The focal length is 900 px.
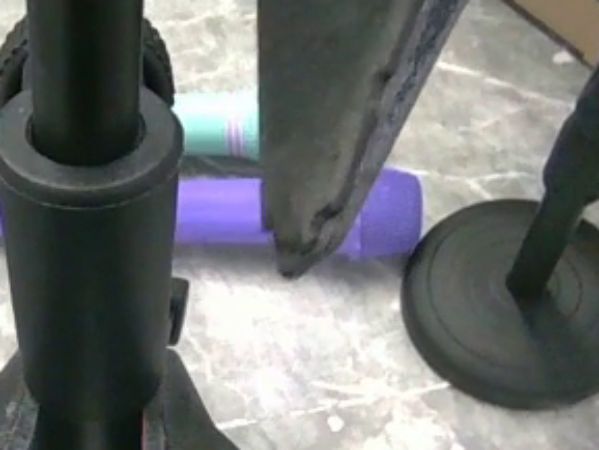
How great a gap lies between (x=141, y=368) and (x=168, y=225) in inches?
0.80

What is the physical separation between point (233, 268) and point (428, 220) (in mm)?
106

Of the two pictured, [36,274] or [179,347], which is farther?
[179,347]

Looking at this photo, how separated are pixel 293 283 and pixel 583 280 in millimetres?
140

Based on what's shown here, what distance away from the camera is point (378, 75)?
0.130 m

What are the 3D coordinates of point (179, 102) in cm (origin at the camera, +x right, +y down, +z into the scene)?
(-6.9, -6.8, 50.1)

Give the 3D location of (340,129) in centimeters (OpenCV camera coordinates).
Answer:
(0.5, -1.4, 13.2)

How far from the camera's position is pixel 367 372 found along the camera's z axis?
1.478ft

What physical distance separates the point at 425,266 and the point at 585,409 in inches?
3.84

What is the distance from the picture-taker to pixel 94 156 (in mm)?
82

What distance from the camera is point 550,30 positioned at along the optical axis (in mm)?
565

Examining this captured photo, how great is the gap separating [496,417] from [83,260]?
1.245ft

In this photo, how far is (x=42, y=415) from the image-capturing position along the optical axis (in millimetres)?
107

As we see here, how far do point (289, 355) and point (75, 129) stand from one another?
382 millimetres

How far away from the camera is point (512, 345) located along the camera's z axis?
0.441 meters

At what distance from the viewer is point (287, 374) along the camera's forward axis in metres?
0.449

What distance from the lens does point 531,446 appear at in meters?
0.431

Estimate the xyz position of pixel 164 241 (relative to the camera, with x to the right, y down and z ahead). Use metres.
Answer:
(-0.014, 0.002, 0.093)

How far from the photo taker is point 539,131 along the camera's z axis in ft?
1.726
